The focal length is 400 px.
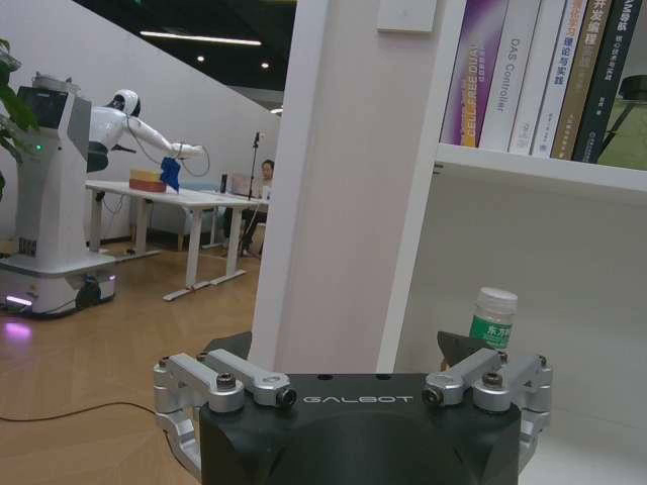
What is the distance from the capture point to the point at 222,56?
20.039 ft

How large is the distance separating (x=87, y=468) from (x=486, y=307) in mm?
1446

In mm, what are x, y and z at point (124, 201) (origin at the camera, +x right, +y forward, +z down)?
(-2090, 4143, -471)

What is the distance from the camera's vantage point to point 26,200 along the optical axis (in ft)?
7.198

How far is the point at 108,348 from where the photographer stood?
6.814ft

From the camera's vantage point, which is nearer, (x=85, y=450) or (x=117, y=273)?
(x=85, y=450)

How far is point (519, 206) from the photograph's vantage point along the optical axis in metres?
0.596

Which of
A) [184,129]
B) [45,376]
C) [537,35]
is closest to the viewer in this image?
[537,35]

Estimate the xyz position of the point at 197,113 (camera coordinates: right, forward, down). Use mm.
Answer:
(-1648, 5150, -1729)

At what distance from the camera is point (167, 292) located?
305.6cm

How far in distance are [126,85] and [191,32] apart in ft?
8.715

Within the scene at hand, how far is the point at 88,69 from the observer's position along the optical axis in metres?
3.621

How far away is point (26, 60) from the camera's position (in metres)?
3.109

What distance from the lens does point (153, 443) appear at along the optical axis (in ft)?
4.738

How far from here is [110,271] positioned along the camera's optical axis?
8.663ft

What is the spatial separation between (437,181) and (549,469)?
406 millimetres

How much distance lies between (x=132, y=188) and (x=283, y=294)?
9.115ft

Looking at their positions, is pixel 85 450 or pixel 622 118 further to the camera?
pixel 85 450

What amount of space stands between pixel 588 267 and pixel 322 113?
1.558 feet

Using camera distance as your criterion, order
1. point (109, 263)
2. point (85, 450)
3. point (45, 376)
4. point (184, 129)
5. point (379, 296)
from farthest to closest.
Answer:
point (184, 129) → point (109, 263) → point (45, 376) → point (85, 450) → point (379, 296)

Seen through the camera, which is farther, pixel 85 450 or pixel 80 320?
pixel 80 320

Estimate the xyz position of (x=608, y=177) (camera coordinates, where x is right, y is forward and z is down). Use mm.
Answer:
(259, 358, -63)

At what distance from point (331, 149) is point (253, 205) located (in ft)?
10.677
